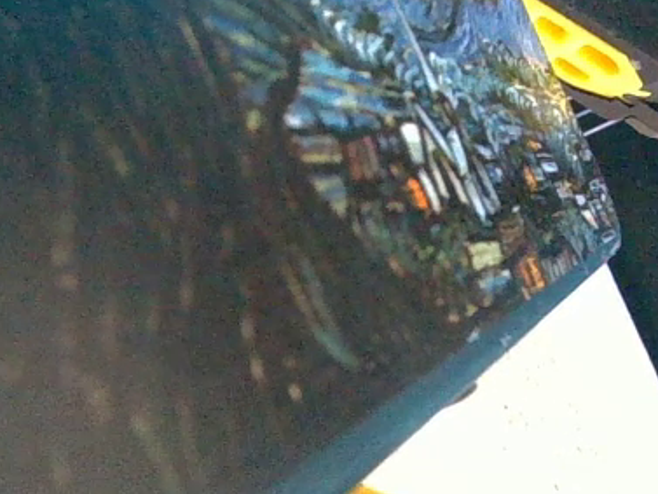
closer one (the point at (559, 419), the point at (126, 6))	The point at (126, 6).
additional distance the point at (630, 196) beyond the point at (285, 168)	22.9 inches.
the point at (580, 18) distance from lens	5.3 inches.
the point at (580, 18) distance from the point at (630, 196)	21.7 inches.
closer: the point at (517, 449) or the point at (456, 224)	The point at (456, 224).
